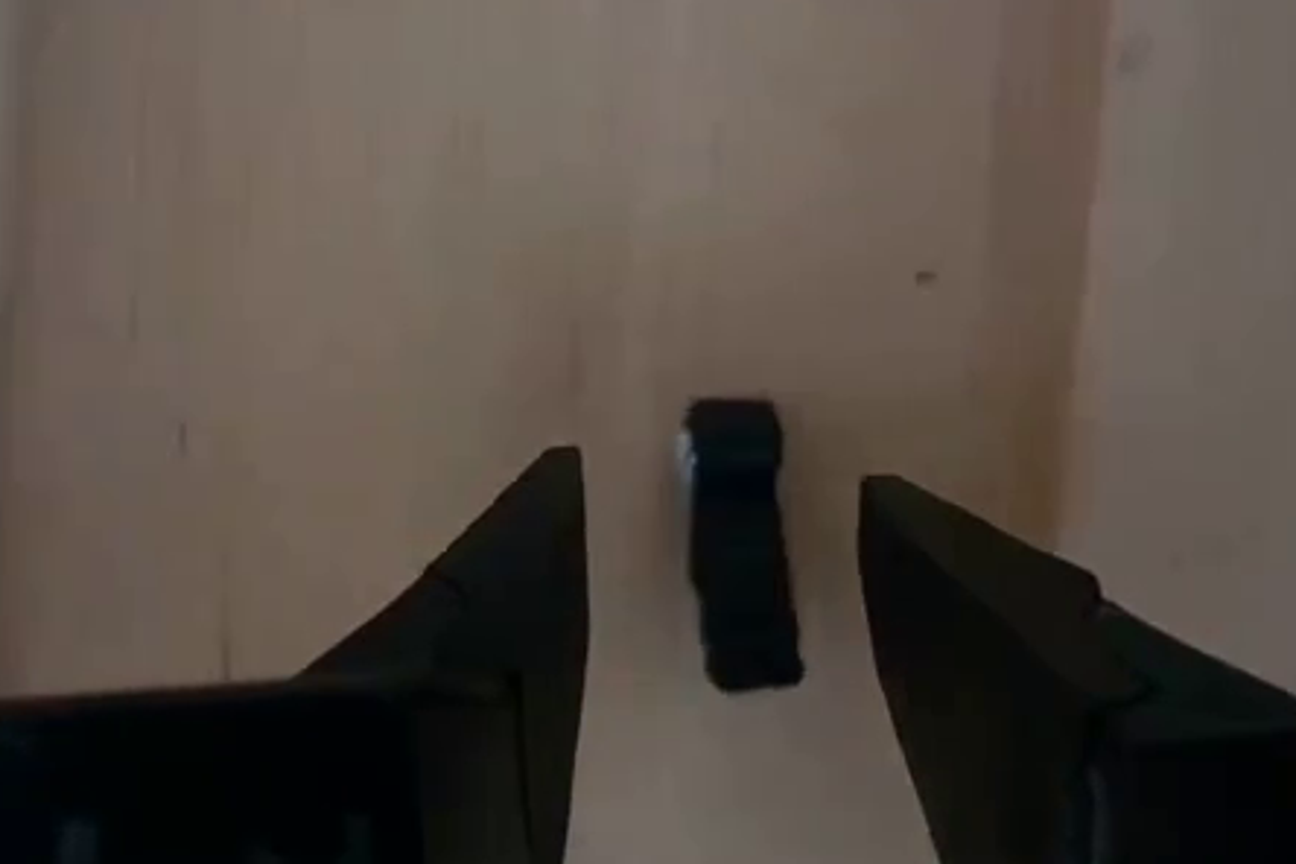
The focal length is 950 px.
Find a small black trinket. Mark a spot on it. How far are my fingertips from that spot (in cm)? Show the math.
Where the fingertips would meet: at (775, 527), depth ≈ 11.0 cm
Small black trinket: at (739, 544), depth ≈ 11.5 cm
Forward = object depth - fingertip depth = 11.5 - 11.0 = 0.5 cm
Right of the fingertips ≈ -0.4 cm
Down from the fingertips ≈ 0.3 cm
Distance = √(forward² + right² + down²) = √(0.5² + (-0.4)² + 0.3²) = 0.7 cm
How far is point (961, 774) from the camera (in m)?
0.079
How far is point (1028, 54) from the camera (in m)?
0.124
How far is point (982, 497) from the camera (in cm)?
12.6
